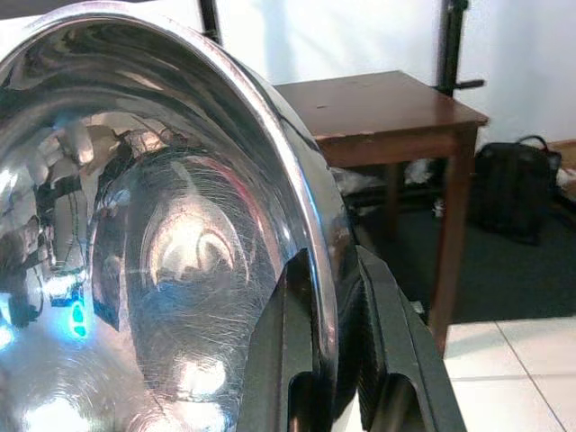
Query: closest to cam between pixel (x=56, y=397) and pixel (x=375, y=290)?
(a) pixel (x=375, y=290) (b) pixel (x=56, y=397)
Result: a
Query: From where the camera stands, is pixel (x=210, y=349) or pixel (x=376, y=296) closer?
(a) pixel (x=376, y=296) (b) pixel (x=210, y=349)
Result: a
Query: How long would a straight line from pixel (x=210, y=349) to pixel (x=376, y=296) be?
(a) 80 mm (b) 38 mm
Result: a
Query: closer one? pixel (x=46, y=247) / pixel (x=192, y=400)
(a) pixel (x=46, y=247) (b) pixel (x=192, y=400)
Result: b
